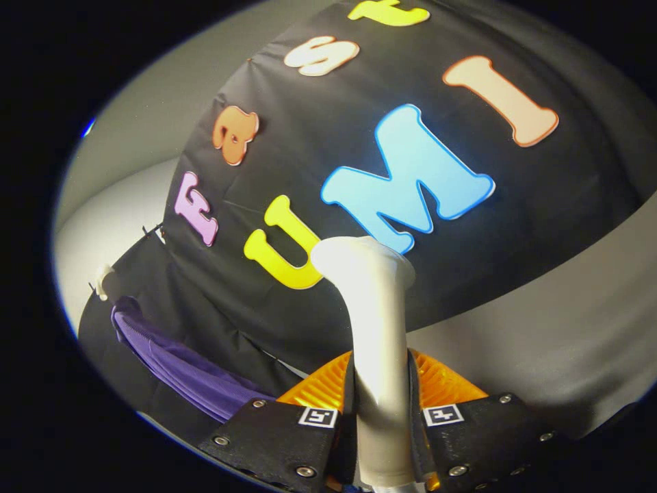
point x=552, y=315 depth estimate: 0.132 m
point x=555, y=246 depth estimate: 0.336 m
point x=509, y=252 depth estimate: 0.414 m
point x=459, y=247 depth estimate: 0.481 m
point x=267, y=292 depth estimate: 0.871 m
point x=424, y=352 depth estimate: 0.258 m
